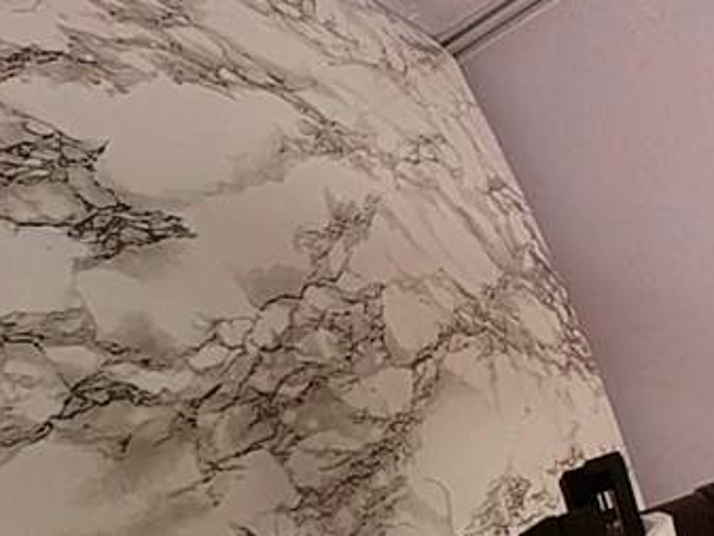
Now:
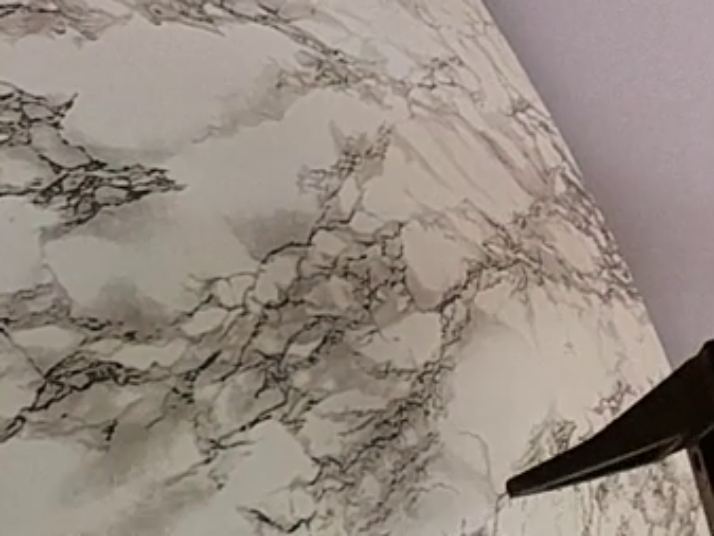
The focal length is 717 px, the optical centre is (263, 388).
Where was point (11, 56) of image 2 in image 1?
[53, 99]
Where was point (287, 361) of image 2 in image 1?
[277, 399]
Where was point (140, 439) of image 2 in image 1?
[150, 454]
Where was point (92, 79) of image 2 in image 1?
[121, 128]
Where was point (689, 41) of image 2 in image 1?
[659, 132]
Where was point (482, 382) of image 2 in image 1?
[446, 436]
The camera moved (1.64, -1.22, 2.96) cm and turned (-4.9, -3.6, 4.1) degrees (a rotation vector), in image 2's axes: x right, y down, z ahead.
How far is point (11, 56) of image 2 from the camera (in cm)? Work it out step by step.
In image 1: (53, 99)
Lens distortion: too large to triangulate
Depth by eye ≈ 24.9 cm
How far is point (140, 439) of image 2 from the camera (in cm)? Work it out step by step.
In image 1: (150, 454)
Lens distortion: small
Without the rotation = (150, 454) rotated by (4.9, 3.6, -4.1) degrees = (199, 398)
Disparity in x = 199 − 140 = 59 px
Pixels from centre = 199 − 263 = -64 px
Depth = (focal length × move right − pixels from centre × move ahead) ÷ disparity = (717 × 1.64 − (-64) × 2.96) ÷ 59 = (1175.88 − (-189.44)) ÷ 59 = 1365.32 ÷ 59 = 23.1 cm
